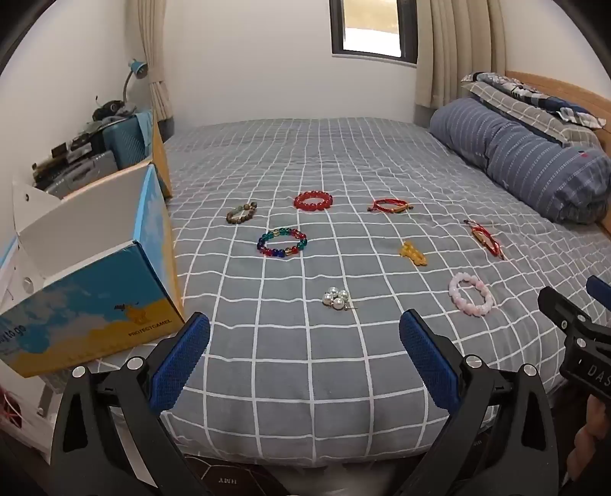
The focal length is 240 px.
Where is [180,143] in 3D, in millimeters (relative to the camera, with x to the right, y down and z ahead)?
(-637, -557, 1003)

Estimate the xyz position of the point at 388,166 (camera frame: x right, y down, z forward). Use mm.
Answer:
(260, -257, 654)

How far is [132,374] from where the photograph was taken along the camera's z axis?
0.055 metres

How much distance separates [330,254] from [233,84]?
4.079 feet

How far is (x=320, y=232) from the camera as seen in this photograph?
34.1cm

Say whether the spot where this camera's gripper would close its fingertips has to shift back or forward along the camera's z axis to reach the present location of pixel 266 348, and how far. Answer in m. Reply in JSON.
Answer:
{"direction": "forward", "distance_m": 0.067}

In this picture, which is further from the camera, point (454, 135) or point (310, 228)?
point (454, 135)

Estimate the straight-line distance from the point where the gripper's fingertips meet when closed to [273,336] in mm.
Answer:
93

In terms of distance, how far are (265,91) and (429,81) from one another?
34.68 inches

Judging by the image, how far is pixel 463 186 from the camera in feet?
1.769

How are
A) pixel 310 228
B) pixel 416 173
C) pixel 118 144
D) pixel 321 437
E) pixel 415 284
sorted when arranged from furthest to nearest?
pixel 118 144 → pixel 416 173 → pixel 310 228 → pixel 415 284 → pixel 321 437

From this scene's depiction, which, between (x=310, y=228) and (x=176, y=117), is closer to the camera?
(x=310, y=228)

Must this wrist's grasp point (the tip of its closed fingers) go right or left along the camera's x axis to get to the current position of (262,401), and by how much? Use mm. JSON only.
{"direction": "left", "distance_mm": 33}

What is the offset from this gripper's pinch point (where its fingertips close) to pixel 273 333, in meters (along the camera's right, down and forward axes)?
(-0.027, 0.043, 0.079)

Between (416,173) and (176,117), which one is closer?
(416,173)

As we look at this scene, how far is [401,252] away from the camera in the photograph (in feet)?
0.988

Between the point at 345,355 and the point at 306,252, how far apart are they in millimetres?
155

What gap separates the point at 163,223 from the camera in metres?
0.280

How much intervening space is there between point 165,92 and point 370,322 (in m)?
1.489

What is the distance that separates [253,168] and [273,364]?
0.581 metres

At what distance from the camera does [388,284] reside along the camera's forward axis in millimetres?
257

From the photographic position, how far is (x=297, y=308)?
0.235m

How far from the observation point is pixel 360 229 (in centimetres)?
34.3

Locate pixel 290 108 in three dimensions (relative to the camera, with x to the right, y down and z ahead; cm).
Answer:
(-7.4, -78.0, 111.4)

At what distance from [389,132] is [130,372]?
1.200 metres

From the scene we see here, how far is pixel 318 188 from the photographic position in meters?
0.488

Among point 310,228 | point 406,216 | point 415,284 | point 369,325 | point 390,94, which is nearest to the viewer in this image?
point 369,325
